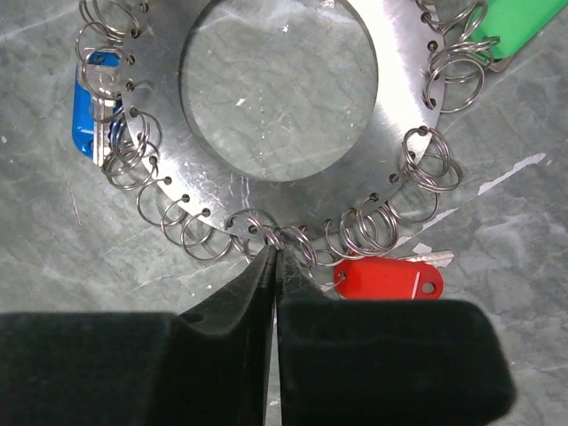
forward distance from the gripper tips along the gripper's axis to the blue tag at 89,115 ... 0.054m
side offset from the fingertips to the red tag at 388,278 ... right: 0.046m
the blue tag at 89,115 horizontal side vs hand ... left
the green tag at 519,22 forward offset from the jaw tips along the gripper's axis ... 0.060m
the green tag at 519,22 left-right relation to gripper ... right
